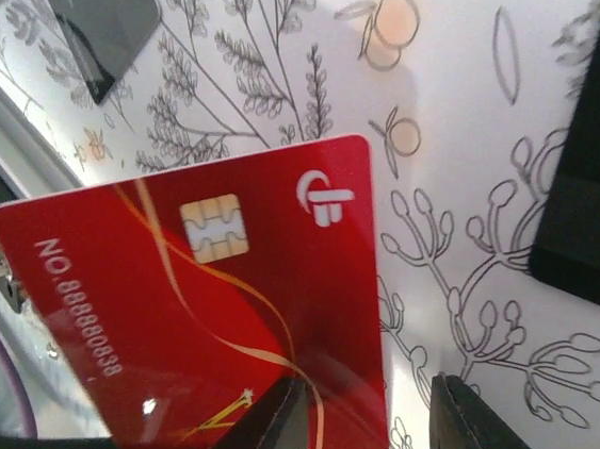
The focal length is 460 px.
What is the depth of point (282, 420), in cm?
7.5
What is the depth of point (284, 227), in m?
0.08
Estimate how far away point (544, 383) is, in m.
0.08
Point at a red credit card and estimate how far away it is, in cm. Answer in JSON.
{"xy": [195, 268], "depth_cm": 7.4}
